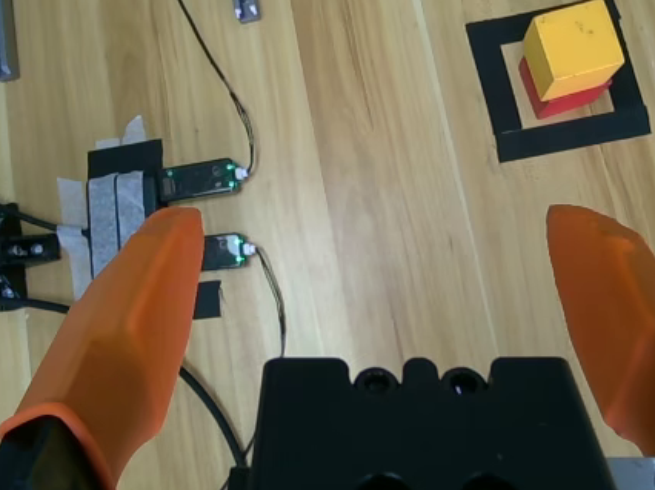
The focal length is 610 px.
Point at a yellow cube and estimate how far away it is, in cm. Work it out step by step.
Pixel: (572, 49)
Opposite edges: (559, 10), (586, 90)
Apparent span = √((586 − 559)² + (90 − 10)²) = 84 px
True span ≈ 5.0 cm
Depth = focal length × true span / apparent span = 610 × 5.0 / 84 = 36.3 cm
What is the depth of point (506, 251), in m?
0.396
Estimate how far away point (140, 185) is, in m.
0.407
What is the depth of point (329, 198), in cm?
41.3
